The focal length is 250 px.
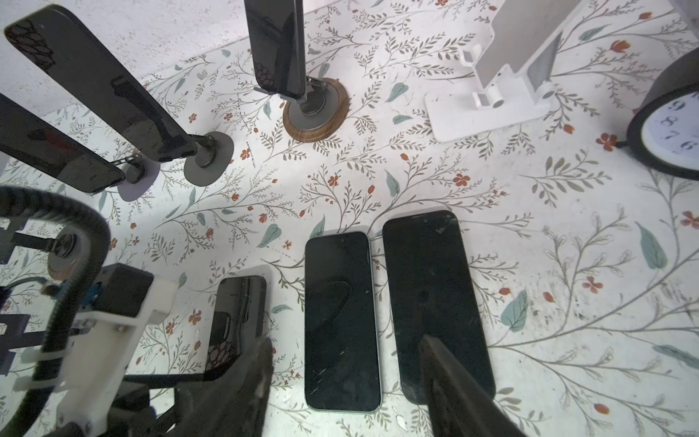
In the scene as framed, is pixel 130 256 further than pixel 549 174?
Yes

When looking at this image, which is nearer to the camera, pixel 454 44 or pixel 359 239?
pixel 359 239

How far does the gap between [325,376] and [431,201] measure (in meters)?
0.185

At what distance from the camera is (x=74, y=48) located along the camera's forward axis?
207mm

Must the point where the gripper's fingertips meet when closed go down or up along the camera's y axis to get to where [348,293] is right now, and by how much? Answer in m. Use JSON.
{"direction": "down", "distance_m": 0.023}

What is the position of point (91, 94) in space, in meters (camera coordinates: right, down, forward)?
(-0.244, -0.106, 0.233)

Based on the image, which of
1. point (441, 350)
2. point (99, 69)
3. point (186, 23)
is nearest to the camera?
point (441, 350)

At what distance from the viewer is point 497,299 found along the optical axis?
207mm

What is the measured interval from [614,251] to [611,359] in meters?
0.077

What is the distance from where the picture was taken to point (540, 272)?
8.07 inches

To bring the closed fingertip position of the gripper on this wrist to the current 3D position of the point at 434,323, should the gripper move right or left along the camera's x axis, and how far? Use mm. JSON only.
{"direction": "right", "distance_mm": 75}

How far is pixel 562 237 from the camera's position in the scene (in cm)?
20.8

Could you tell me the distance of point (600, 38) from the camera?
0.253 metres

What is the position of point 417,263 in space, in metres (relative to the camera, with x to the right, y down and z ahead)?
(0.065, 0.044, 0.226)

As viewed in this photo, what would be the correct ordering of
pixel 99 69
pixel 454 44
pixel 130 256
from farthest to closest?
pixel 130 256 → pixel 454 44 → pixel 99 69

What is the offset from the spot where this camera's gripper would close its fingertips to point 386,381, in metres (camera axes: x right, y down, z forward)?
(0.035, 0.087, 0.117)

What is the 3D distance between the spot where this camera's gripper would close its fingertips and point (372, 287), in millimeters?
139

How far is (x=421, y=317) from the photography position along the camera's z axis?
212 millimetres

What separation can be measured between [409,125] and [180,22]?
1.533 feet

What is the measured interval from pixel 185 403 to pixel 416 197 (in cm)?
24.0

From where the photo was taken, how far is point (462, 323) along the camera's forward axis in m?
0.201

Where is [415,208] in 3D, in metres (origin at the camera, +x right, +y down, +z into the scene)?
(0.070, -0.004, 0.252)

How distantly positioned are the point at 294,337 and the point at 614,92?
1.252 ft

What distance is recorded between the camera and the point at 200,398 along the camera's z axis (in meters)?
0.160

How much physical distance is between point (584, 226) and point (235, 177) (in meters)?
0.381

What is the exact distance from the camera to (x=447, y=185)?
0.820ft

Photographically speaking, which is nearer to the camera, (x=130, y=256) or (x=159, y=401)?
(x=159, y=401)
